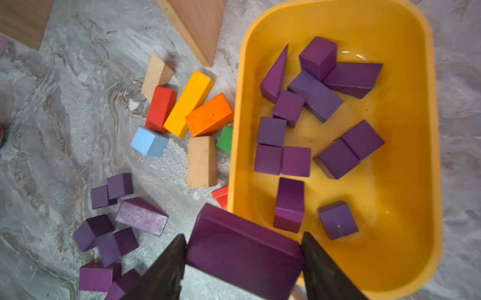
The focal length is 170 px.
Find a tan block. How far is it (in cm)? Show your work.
Position in the image: (202, 160)
Edges: (202, 136), (202, 187)
Span in pixels = 187 - 136 = 51 px
Actual span ~ 5.9 cm
Distance = focal length * actual span / span in pixels = 170 * 5.9 / 51 = 19.7 cm
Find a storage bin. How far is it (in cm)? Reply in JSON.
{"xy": [406, 182], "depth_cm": 15.1}
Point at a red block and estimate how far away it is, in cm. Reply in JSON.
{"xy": [220, 197], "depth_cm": 20.5}
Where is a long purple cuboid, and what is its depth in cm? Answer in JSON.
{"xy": [244, 255], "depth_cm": 8.6}
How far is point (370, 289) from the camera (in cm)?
12.9
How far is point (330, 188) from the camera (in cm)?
19.8
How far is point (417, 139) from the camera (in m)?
0.142
